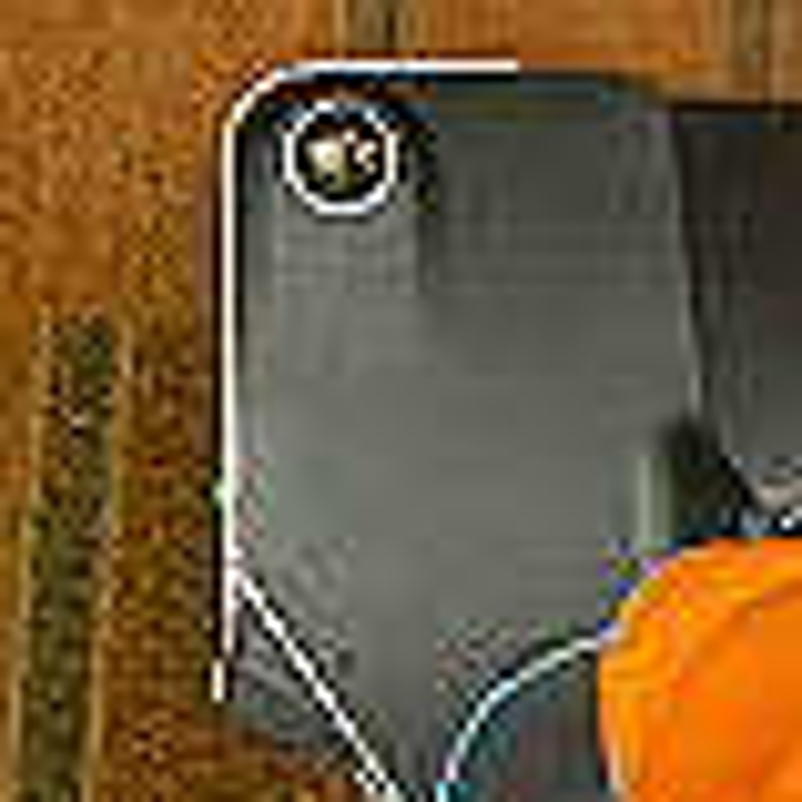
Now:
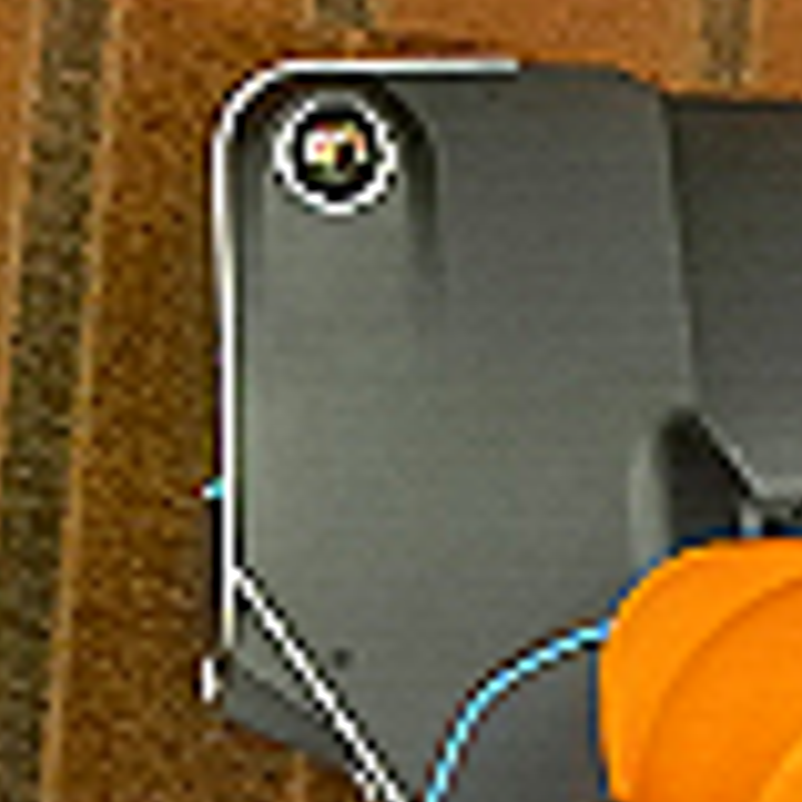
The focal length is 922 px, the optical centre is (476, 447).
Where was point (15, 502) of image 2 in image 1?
out of view
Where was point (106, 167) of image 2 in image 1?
[115, 509]
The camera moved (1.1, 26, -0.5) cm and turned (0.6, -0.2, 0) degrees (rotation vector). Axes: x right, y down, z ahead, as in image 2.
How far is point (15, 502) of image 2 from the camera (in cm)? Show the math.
In image 1: out of view, so can't triangulate
Depth: about 66.0 cm
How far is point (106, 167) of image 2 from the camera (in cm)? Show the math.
In image 1: (115, 509)
Lens distortion: small
Corrected for the turn = (115, 509) rotated by (-0.6, 0.2, 0) degrees = (118, 519)
Shift in y = 519 - 167 = 352 px
Pixels from centre = 519 - 447 = 72 px
Depth = (focal length * move down - pixels from centre * move ahead) / shift = (922 * 26 - 72 * (-0.5)) / 352 = (23972 - (-36)) / 352 = 24008 / 352 = 68.2 cm
